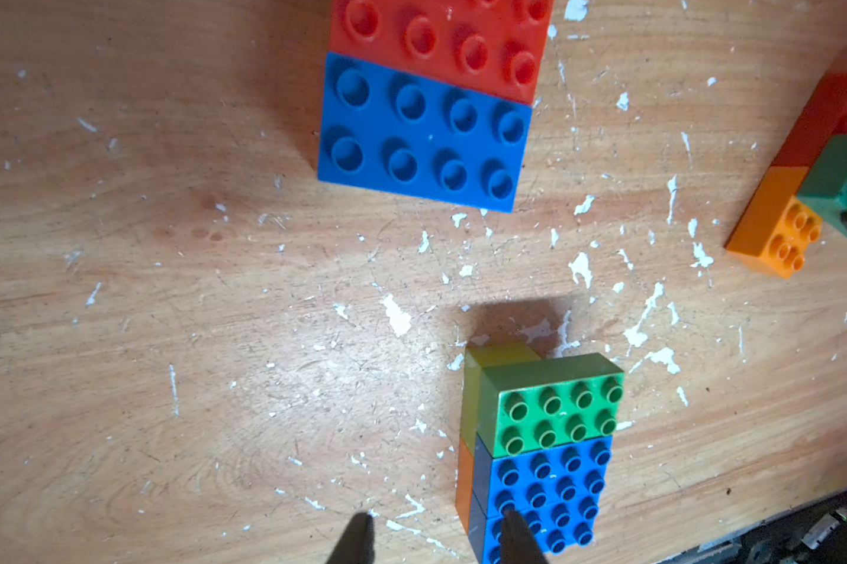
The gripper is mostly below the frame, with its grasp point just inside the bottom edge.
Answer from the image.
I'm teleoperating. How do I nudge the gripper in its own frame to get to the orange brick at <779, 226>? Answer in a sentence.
For the jaws to reach the orange brick at <779, 226>, they need to travel 18.3 centimeters right, 2.9 centimeters up and 14.5 centimeters forward.

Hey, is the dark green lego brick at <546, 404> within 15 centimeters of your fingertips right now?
Yes.

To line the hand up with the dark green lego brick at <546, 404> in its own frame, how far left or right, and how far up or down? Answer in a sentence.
The in-plane displacement from the gripper axis to the dark green lego brick at <546, 404> amounts to 4.6 centimeters right and 2.0 centimeters down.

